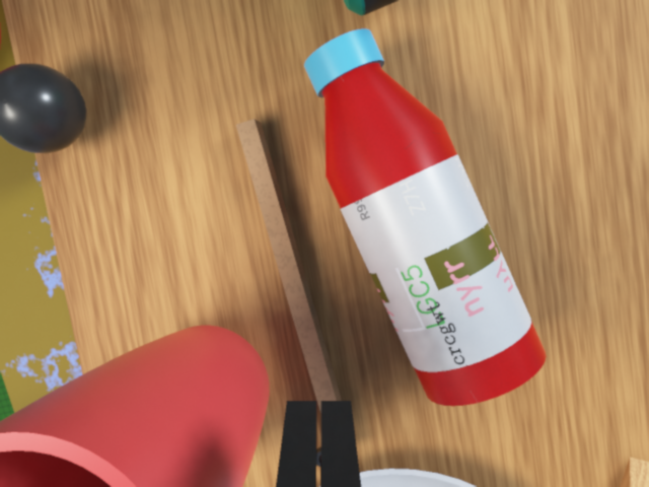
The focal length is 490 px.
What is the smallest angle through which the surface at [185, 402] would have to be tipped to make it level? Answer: 88 degrees
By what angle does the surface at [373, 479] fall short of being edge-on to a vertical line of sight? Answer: 59 degrees
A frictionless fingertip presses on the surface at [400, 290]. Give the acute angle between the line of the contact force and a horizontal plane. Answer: 50 degrees
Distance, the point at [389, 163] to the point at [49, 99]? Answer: 149 millimetres
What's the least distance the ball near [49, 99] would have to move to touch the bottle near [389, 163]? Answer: 105 millimetres
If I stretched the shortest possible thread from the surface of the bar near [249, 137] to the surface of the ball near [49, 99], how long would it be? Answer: 71 millimetres
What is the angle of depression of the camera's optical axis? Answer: 81 degrees
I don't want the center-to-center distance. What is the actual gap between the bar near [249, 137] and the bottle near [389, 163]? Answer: 27 millimetres
